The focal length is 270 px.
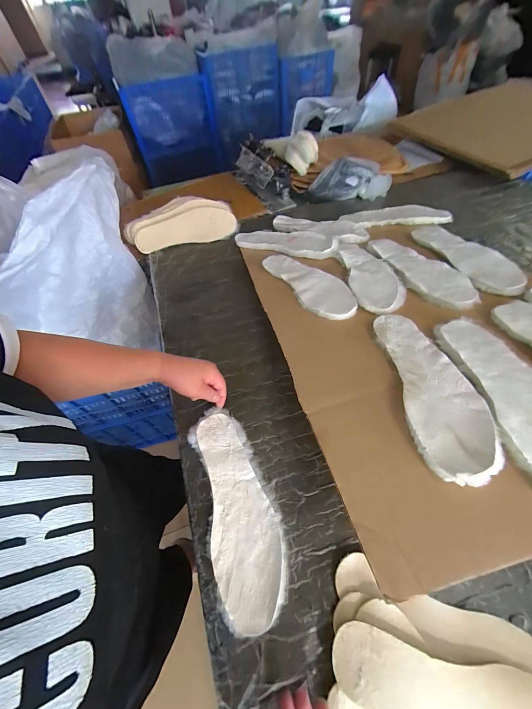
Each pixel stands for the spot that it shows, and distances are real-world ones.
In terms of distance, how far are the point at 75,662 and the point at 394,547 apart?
0.903 feet

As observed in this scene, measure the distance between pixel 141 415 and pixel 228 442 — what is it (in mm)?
710

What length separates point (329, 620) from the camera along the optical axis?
33.9cm

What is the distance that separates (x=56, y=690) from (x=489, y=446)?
16.40 inches

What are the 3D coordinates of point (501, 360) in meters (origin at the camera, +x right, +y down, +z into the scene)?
(0.335, 0.009, 0.383)

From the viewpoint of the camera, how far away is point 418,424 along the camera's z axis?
1.124 feet

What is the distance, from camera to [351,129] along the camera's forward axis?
1.241m

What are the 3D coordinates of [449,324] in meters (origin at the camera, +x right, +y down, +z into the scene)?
(0.302, -0.049, 0.443)

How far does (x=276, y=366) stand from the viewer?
0.554m

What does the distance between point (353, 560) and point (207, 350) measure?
0.435 m

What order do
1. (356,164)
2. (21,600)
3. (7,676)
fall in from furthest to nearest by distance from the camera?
(356,164) > (21,600) > (7,676)

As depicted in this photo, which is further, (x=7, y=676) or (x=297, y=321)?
(x=297, y=321)

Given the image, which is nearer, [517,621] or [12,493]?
[12,493]

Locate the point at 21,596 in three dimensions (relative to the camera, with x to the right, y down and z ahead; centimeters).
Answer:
(-15.0, 14.8, 16.5)

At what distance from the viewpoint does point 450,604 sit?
0.337 meters

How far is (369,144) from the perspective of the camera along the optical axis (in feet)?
3.441

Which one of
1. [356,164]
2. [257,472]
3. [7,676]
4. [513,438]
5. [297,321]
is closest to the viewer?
[7,676]

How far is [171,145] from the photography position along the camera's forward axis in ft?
7.146

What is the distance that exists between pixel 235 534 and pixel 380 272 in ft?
1.816

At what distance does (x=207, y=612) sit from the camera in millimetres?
346

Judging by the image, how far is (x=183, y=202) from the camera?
0.779 metres

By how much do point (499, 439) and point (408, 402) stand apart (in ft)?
0.328

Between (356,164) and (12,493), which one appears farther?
(356,164)
